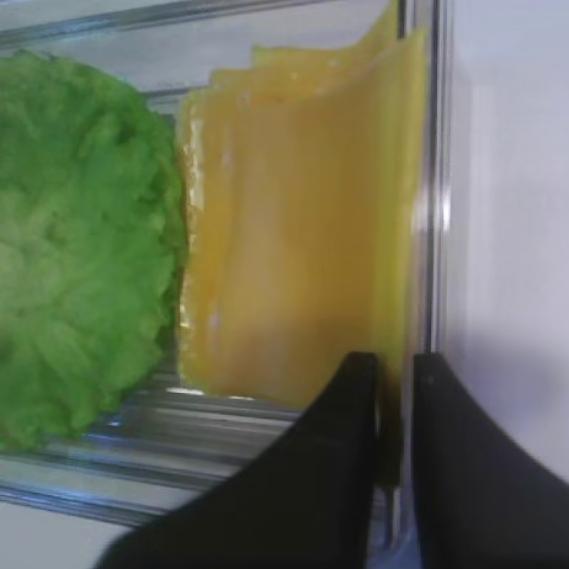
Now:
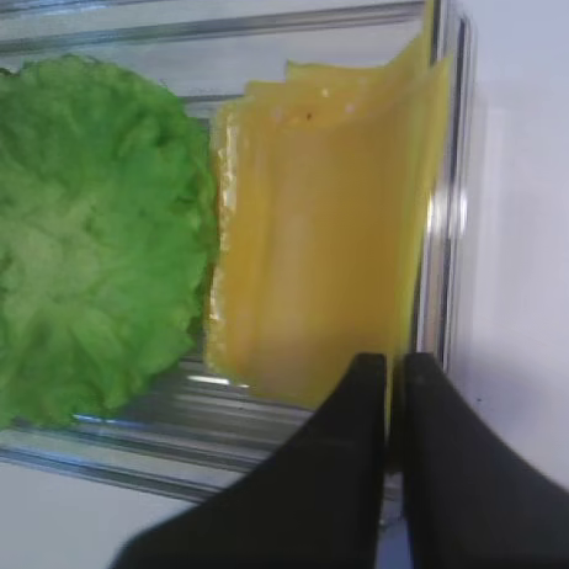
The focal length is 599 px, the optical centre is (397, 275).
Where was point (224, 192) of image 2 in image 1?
[191, 190]
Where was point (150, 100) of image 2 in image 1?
[110, 95]
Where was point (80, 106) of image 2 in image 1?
[36, 106]
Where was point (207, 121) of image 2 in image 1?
[171, 116]
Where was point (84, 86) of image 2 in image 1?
[39, 84]
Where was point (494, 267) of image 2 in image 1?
[485, 259]
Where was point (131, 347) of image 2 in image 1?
[98, 361]
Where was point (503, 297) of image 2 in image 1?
[496, 290]
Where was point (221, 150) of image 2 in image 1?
[186, 146]
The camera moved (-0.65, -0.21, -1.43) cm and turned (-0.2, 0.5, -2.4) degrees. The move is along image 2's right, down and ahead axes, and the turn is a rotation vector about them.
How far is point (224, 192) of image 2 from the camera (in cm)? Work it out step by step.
Same point in image 1: (191, 190)
Lens distortion: small
Corrected for the turn = (191, 190) rotated by (0.2, -0.5, 2.4) degrees = (189, 179)
Shift in x = 189 - 224 = -35 px
Pixels from centre = 189 - 397 = -208 px
Depth = (focal length * move right - pixels from centre * move ahead) / shift = (599 * (-0.65) - (-208) * (-1.43)) / (-35) = (-389.35 - 297.44) / (-35) = -686.79 / (-35) = 19.6 cm
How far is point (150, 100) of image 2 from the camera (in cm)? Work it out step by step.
Same point in image 1: (110, 95)
Lens distortion: small
Corrected for the turn = (110, 95) rotated by (0.2, -0.5, 2.4) degrees = (111, 80)
Shift in x = 111 - 150 = -39 px
Pixels from centre = 111 - 397 = -286 px
Depth = (focal length * move right - pixels from centre * move ahead) / shift = (599 * (-0.65) - (-286) * (-1.43)) / (-39) = (-389.35 - 408.98) / (-39) = -798.33 / (-39) = 20.5 cm
